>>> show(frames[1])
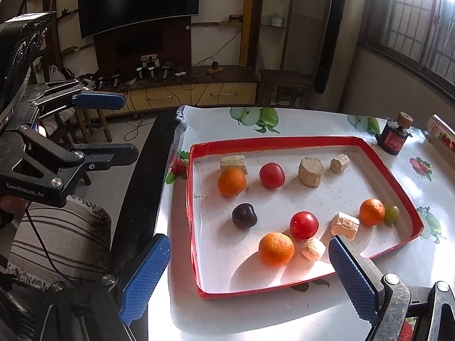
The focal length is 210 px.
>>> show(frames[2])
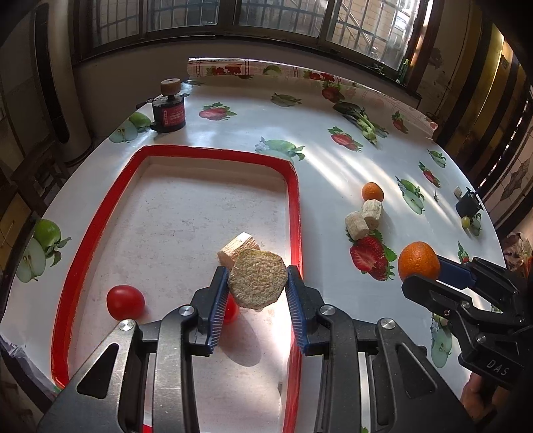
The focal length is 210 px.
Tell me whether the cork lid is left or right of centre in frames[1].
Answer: right
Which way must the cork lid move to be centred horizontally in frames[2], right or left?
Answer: right
